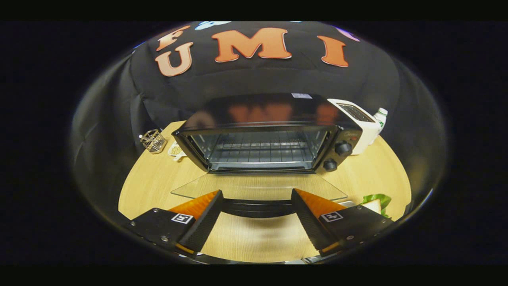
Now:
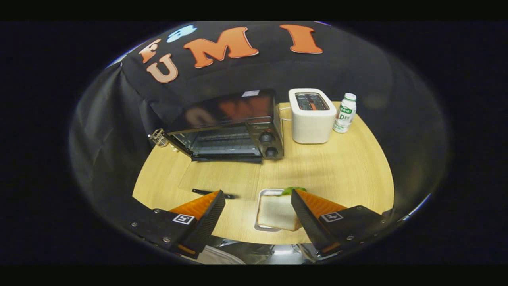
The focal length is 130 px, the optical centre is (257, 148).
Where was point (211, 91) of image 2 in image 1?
[222, 92]
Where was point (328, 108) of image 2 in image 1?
[371, 120]
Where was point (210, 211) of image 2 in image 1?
on the gripper
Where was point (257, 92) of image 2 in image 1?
[308, 95]
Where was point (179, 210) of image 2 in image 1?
on the gripper
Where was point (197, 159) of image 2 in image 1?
[216, 172]
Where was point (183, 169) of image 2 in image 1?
[192, 187]
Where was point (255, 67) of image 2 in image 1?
[282, 71]
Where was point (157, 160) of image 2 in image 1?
[148, 170]
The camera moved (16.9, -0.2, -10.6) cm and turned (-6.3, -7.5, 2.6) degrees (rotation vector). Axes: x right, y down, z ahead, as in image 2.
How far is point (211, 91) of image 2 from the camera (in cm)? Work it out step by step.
Match in image 1: (222, 92)
Lens distortion: too large to triangulate
Depth: about 73.1 cm
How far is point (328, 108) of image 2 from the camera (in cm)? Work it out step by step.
Match in image 1: (371, 120)
Lens distortion: too large to triangulate
Depth: about 30.1 cm
